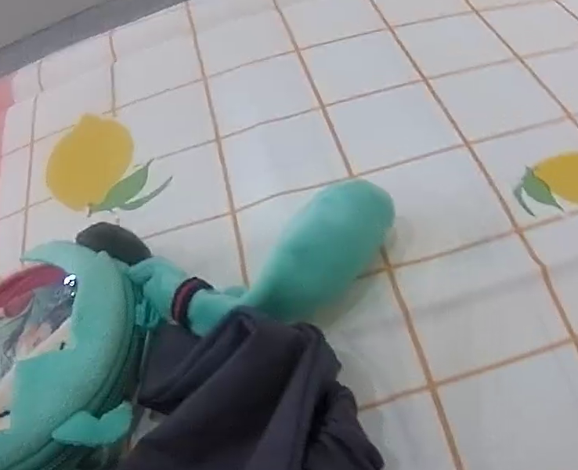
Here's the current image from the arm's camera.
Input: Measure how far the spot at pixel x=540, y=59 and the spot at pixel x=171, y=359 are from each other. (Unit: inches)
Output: About 8.4 inches apart.
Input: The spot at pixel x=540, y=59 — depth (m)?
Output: Around 0.252 metres.
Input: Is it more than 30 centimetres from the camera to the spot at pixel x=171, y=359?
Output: Nope
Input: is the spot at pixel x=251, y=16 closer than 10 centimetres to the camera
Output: Nope
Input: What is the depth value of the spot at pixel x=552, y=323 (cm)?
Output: Estimated at 16.9 centimetres.
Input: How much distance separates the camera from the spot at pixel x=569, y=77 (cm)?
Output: 24.0 centimetres or so.
